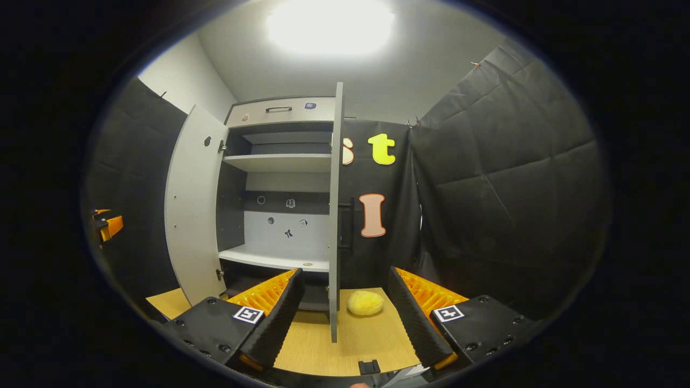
Q: The yellow sponge @ (365, 303) and the handle @ (278, 109): distance? Measure in inches.
A: Looks like 36.6 in.
Q: The point at (351, 267) and the point at (380, 138): distance? Measure in inches.
A: Looks like 38.1 in.
Q: The point at (265, 145) and the point at (393, 233): distance? Measure in inches.
A: Looks like 36.0 in.
Q: The point at (262, 163) and the point at (324, 141): distance? Measure in inches.
A: Looks like 12.7 in.
Q: Seen from the camera, which is farther off, the yellow sponge @ (365, 303) or the point at (380, 138)?
A: The point at (380, 138) is the more distant one.
Q: When you look at this photo, can you tell me which of the two, the point at (324, 141) or the handle @ (278, 109), is positioned farther away from the camera that took it?
A: The point at (324, 141) is more distant.
Q: Which is more close to camera, the point at (265, 145) or the point at (393, 233)?
A: The point at (265, 145), I think.
